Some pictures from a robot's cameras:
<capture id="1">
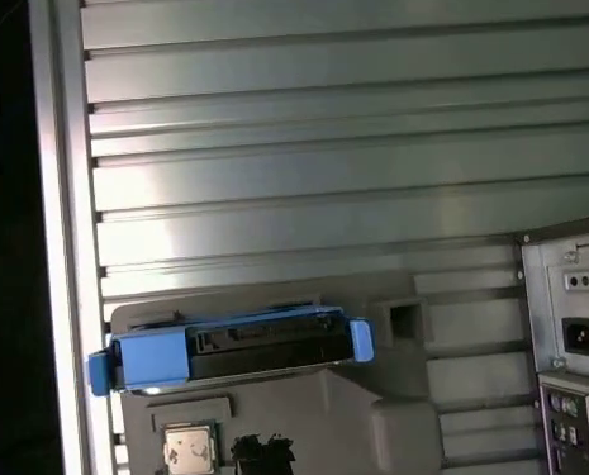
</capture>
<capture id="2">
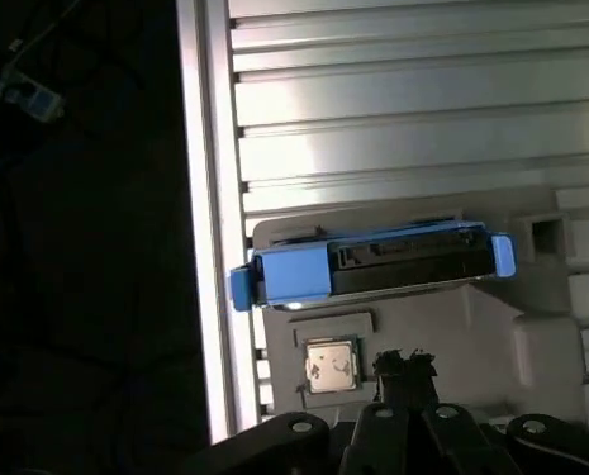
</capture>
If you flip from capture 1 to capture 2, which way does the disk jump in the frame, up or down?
up
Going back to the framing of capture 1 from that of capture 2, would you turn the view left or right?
right
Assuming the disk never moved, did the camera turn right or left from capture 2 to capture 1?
right
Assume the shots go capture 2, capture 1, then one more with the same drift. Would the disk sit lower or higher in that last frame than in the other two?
lower
